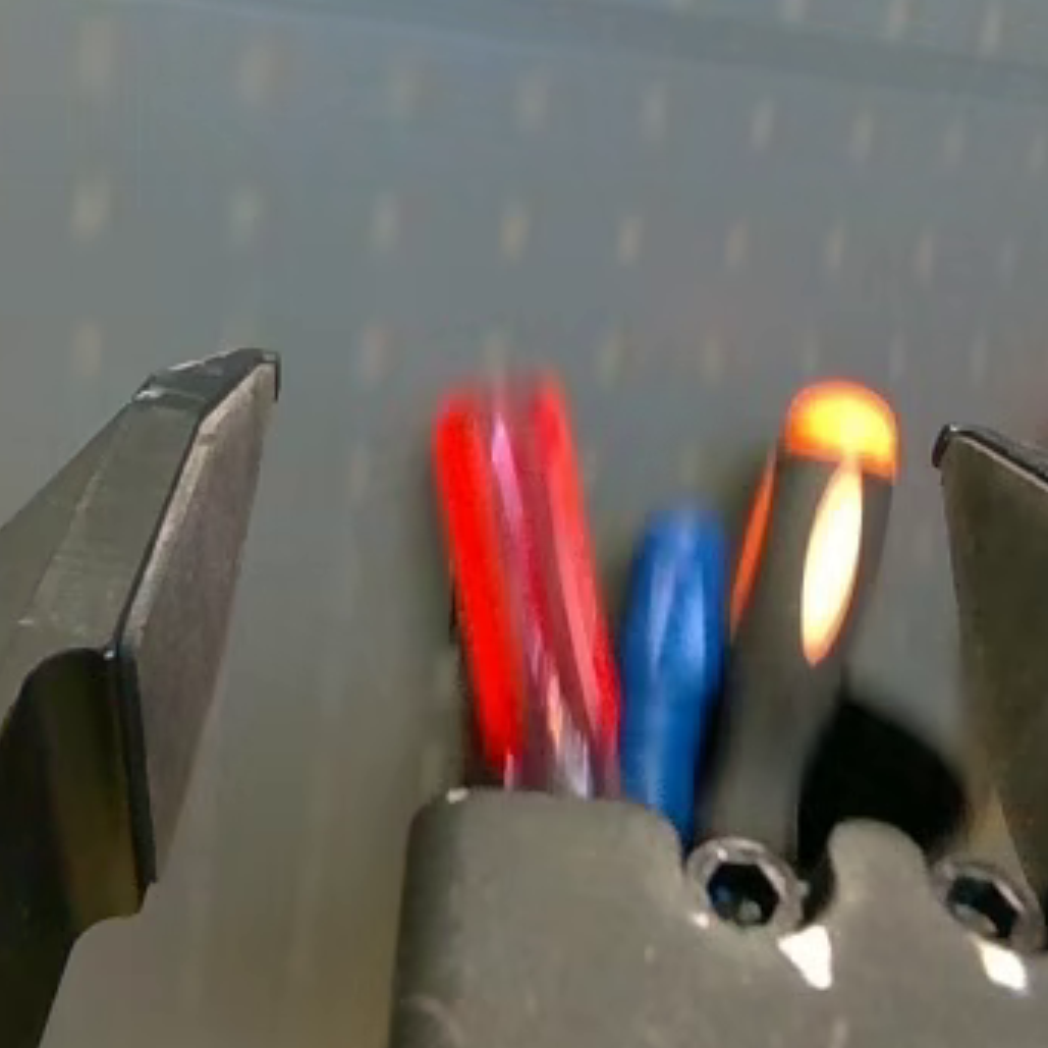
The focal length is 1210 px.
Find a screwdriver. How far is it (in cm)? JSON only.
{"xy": [664, 655], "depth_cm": 22.8}
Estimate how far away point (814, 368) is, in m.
0.263
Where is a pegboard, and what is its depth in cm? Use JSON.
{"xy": [685, 19], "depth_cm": 22.3}
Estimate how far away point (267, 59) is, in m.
0.198
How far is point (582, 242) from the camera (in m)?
0.232
